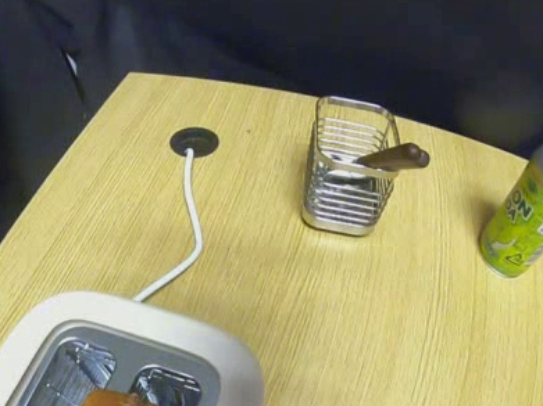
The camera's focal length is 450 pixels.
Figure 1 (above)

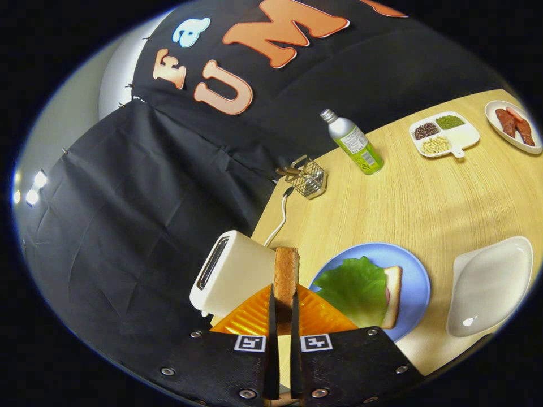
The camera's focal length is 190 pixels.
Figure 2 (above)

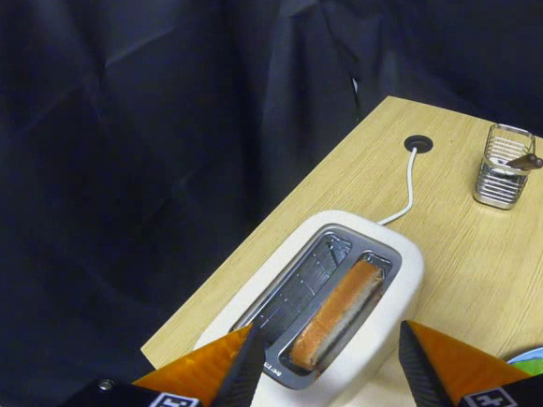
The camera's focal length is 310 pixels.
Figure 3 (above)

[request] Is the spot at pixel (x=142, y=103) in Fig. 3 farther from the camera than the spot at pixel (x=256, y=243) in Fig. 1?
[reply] yes
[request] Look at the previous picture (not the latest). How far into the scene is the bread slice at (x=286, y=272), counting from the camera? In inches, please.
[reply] 5.3
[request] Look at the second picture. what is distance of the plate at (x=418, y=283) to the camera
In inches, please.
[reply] 6.1
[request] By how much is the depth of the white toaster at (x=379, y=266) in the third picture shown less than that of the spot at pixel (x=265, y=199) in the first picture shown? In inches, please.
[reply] 9.4
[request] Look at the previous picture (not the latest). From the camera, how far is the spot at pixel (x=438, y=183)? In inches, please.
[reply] 8.7
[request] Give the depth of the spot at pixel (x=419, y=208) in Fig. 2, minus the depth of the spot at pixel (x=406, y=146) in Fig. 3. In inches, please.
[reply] -11.6
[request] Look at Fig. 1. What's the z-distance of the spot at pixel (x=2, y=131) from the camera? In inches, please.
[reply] 30.0
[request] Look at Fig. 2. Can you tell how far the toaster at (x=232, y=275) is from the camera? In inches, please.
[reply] 13.2
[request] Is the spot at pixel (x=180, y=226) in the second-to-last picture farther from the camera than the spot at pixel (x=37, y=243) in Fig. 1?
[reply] yes
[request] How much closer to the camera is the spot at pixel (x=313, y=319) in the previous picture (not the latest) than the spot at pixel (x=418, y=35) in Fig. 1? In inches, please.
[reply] 20.0
